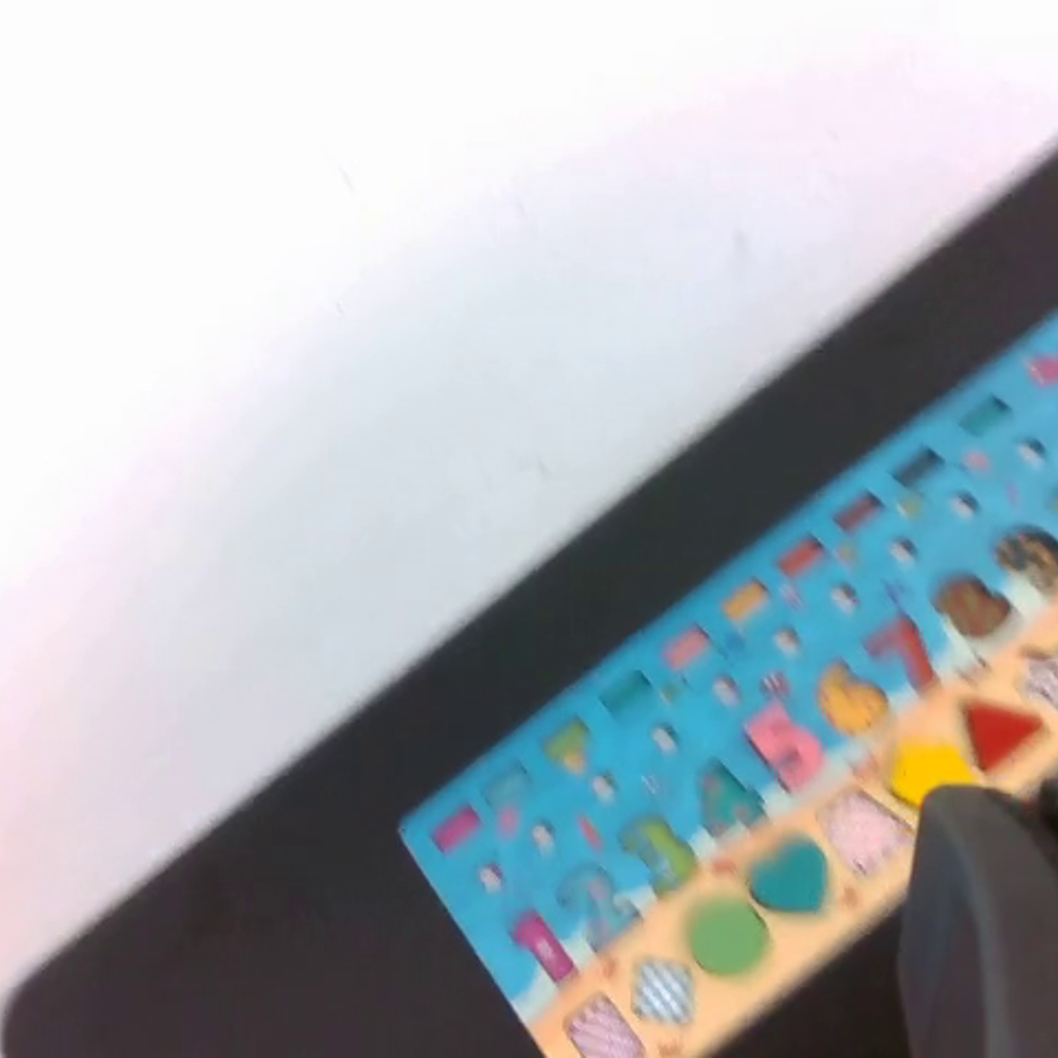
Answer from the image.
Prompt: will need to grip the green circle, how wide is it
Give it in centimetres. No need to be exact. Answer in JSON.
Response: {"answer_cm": 4}

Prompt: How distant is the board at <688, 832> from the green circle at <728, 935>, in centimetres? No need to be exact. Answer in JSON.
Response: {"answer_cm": 5}

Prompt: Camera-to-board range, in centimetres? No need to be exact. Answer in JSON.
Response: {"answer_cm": 66}

